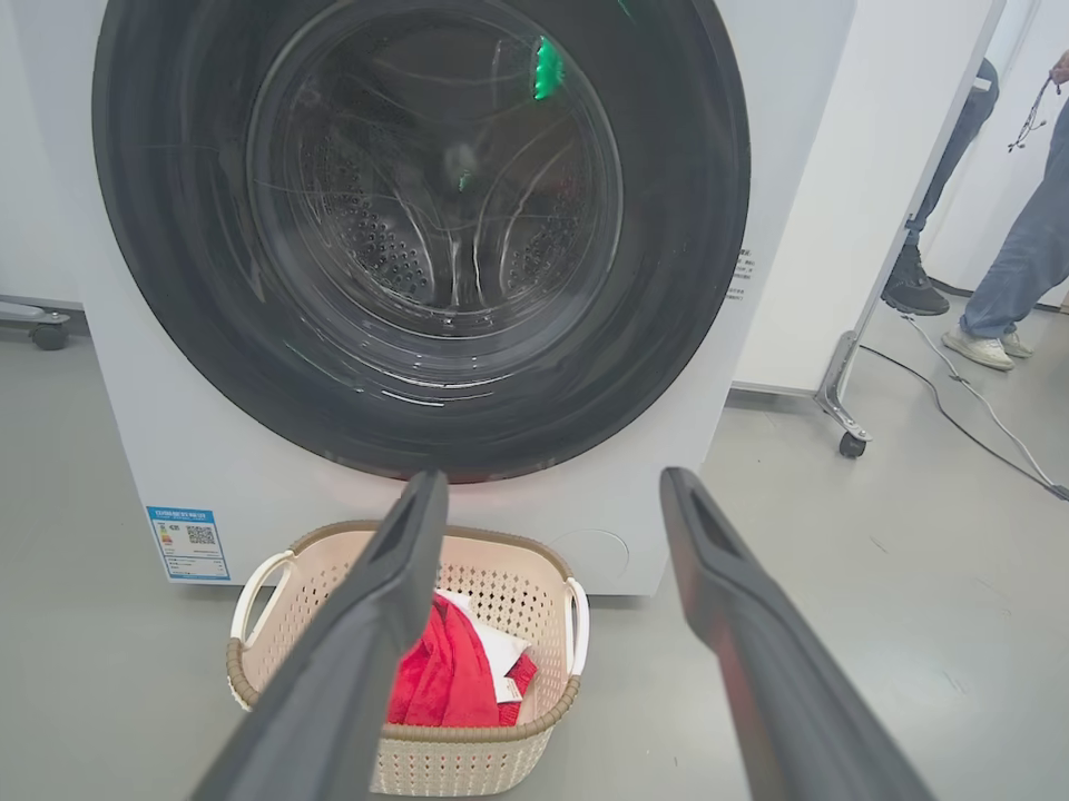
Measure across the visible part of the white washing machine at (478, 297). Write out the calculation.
Real size ≈ 55.0 cm
Edge pixels: (82, 297), (758, 297)
Apparent size = 758 - 82 = 676 px
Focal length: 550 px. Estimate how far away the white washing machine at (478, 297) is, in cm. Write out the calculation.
Depth = focal length * real size / apparent size = 550 * 55.0 / 676 = 44.7 cm
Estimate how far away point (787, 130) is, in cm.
41.6
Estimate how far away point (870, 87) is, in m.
0.857
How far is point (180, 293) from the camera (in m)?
0.397
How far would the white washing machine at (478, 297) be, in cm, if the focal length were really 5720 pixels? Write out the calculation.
Depth = focal length * real size / apparent size = 5720 * 55.0 / 676 = 465.4 cm
